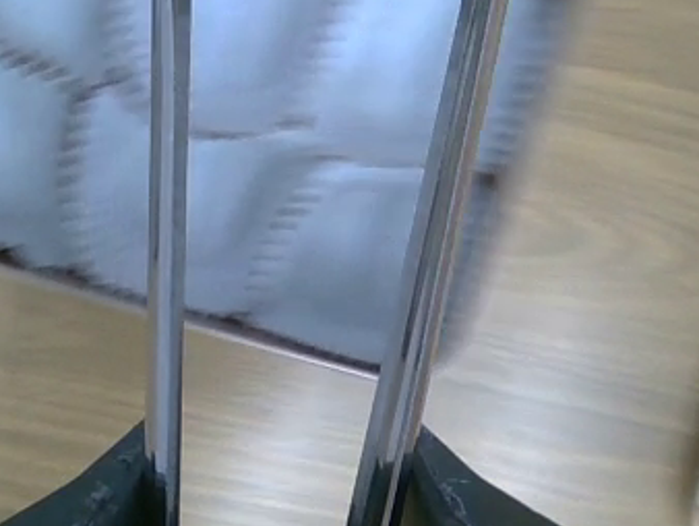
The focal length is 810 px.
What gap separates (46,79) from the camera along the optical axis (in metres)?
0.247

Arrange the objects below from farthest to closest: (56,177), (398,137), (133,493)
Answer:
1. (398,137)
2. (56,177)
3. (133,493)

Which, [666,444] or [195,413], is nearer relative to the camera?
[195,413]

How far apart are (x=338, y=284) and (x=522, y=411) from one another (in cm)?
8.7

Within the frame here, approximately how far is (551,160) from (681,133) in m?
0.047

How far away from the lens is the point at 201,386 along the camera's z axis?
0.291 m

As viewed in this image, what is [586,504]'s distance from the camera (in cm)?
31.3

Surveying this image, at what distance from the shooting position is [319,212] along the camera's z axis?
0.282 m

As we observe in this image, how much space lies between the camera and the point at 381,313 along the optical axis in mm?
286

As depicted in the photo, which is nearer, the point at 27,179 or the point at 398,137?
the point at 27,179

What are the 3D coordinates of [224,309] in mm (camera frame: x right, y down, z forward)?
(-41, 15, 262)

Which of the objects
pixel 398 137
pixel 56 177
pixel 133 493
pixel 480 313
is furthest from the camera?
pixel 480 313

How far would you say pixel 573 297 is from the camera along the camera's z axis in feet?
0.992

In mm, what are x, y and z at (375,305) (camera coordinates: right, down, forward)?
(9, 15, 286)

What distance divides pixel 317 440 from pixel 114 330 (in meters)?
0.085

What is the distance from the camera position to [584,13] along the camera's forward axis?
0.290 m

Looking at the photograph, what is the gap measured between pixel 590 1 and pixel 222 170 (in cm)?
13.9

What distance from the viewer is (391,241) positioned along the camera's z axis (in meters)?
0.286

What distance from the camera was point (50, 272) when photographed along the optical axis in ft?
0.818

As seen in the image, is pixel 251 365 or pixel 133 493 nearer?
pixel 133 493

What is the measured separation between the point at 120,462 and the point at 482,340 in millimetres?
205

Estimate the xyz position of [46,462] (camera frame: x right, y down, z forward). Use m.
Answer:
(-0.113, 0.074, 0.288)

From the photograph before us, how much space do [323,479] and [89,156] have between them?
0.472 ft
